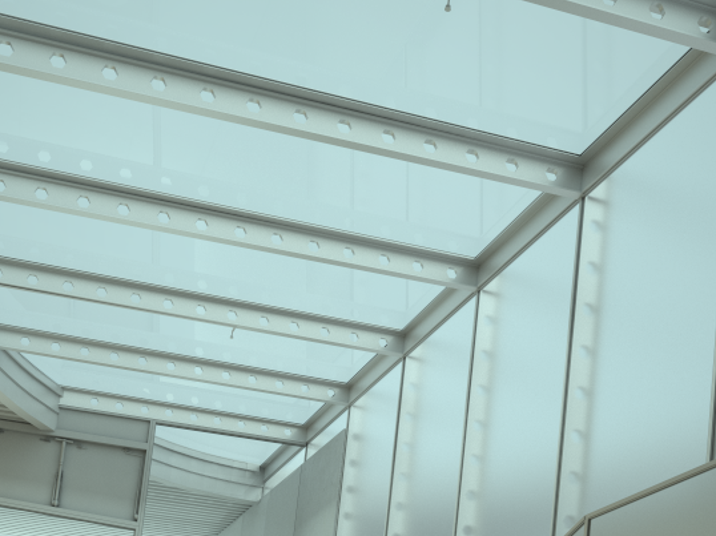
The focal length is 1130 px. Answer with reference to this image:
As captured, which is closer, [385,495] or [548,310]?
[548,310]

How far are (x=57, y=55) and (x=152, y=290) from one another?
356cm

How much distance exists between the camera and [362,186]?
910 cm

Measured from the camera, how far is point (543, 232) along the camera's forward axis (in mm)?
9066

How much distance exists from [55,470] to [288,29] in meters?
7.57

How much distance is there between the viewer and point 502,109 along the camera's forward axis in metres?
8.12

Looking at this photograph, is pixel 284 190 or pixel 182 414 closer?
pixel 284 190

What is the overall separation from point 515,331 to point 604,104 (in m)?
1.80

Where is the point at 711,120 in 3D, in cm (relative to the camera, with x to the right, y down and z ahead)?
(201, -77, 720)

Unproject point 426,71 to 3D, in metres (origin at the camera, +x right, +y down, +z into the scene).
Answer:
(0.41, -1.11, 7.79)

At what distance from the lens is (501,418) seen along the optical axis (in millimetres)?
8874

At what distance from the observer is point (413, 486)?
34.0 ft

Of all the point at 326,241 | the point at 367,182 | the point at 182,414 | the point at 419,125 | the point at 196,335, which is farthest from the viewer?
the point at 182,414

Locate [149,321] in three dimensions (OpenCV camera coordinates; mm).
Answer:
(-2053, 500, 11709)

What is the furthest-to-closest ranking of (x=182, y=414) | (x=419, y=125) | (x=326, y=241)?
1. (x=182, y=414)
2. (x=326, y=241)
3. (x=419, y=125)

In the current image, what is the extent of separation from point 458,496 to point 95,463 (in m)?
5.89

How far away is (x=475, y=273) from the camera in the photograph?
10124 millimetres

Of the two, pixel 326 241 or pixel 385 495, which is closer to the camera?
pixel 326 241

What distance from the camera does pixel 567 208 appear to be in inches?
345

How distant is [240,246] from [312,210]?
630 mm

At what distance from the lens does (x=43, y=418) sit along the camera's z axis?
13263mm

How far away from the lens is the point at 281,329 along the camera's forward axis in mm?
11229

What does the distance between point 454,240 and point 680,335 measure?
3.26 meters
